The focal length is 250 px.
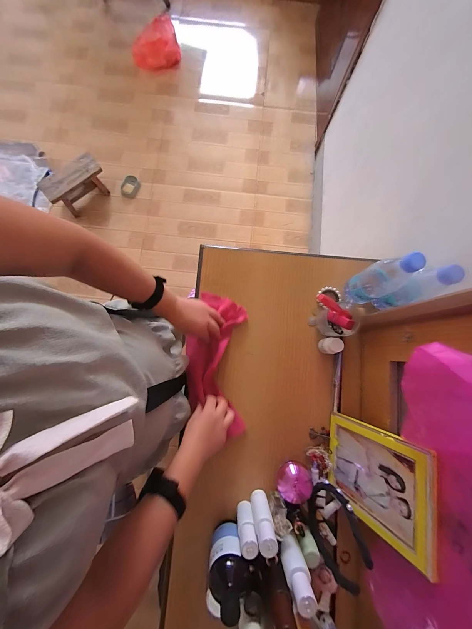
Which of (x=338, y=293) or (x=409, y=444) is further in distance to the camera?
(x=338, y=293)

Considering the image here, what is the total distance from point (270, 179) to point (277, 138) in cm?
29.0

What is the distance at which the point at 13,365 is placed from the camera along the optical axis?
0.17 meters

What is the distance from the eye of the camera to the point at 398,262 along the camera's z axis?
0.43 meters

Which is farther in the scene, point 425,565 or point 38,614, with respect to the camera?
point 425,565

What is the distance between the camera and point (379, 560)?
0.45 metres

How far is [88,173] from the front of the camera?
1230mm

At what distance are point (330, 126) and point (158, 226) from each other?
3.275ft

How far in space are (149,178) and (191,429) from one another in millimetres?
1444

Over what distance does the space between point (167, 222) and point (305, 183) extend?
0.81 meters

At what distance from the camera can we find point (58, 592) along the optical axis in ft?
0.59

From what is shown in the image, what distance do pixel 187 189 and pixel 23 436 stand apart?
58.27 inches

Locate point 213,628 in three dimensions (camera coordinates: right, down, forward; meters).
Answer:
(-0.048, 0.664, 0.525)

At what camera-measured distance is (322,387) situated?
591mm

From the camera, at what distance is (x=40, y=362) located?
18.2 cm

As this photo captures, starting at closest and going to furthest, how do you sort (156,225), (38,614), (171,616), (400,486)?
1. (38,614)
2. (400,486)
3. (171,616)
4. (156,225)

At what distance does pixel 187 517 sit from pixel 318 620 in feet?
1.06

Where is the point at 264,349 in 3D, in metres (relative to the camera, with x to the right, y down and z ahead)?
(0.071, 0.088, 0.623)

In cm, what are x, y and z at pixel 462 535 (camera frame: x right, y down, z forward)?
(28.4, 27.7, 31.2)

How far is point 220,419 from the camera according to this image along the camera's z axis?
19.39 inches

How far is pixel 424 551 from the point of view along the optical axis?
351 mm

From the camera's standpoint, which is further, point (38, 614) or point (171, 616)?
point (171, 616)

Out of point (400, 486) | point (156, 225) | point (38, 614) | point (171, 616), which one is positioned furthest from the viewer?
point (156, 225)
